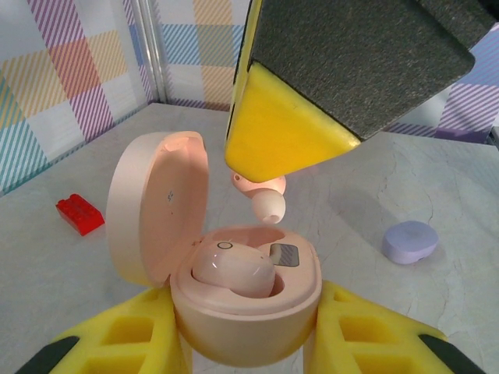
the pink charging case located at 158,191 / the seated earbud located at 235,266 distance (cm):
3
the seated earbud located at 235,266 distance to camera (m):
0.07
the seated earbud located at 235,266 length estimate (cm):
2
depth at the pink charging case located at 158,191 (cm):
8
